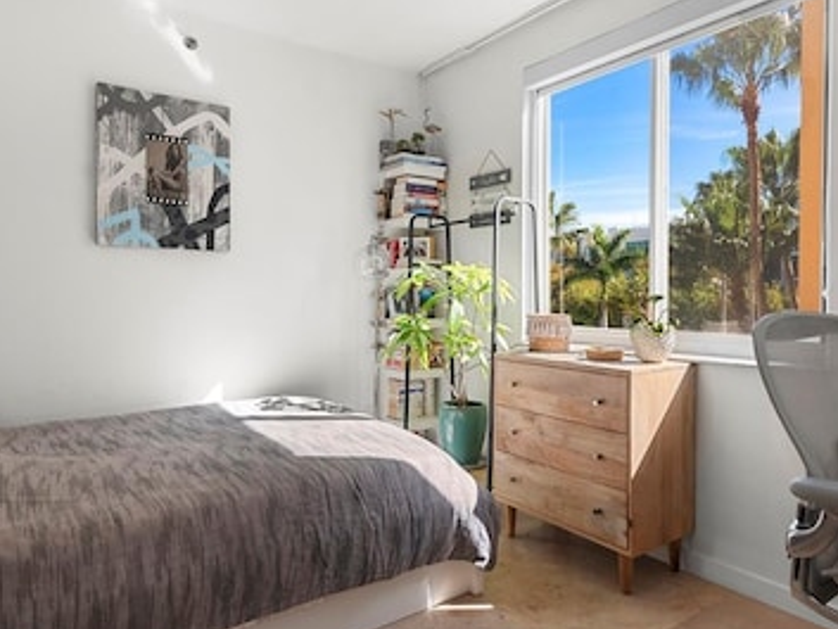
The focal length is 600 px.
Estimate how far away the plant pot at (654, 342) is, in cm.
243.2
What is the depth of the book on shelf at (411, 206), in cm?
368.9
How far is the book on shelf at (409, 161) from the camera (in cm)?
366.0
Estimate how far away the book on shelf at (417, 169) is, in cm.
368.2
